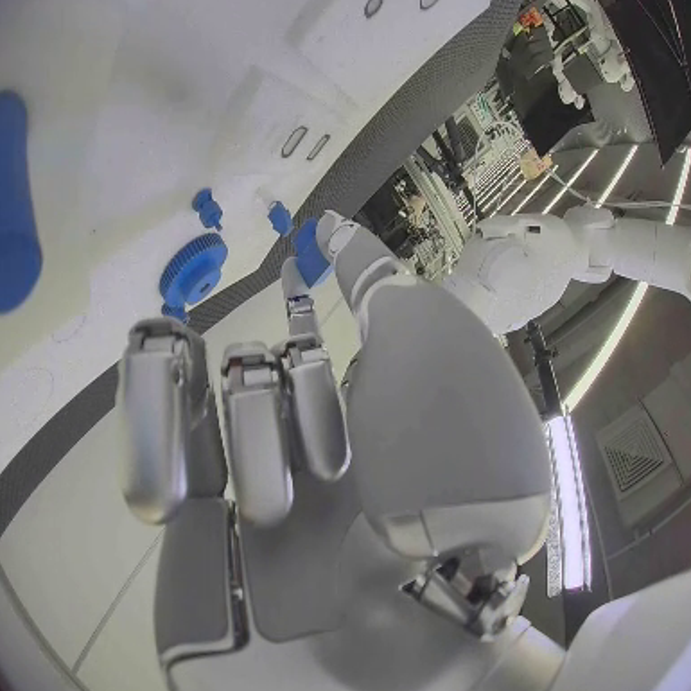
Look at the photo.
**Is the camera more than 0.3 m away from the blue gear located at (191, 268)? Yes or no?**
No.

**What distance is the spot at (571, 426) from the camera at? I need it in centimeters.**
Approx. 44.9 cm.

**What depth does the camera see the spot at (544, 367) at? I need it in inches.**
Approx. 21.9 in.

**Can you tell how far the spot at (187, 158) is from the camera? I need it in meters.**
Approx. 0.095 m.

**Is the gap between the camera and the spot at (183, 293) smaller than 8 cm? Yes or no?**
No.

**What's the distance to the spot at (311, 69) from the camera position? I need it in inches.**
Approx. 3.8 in.

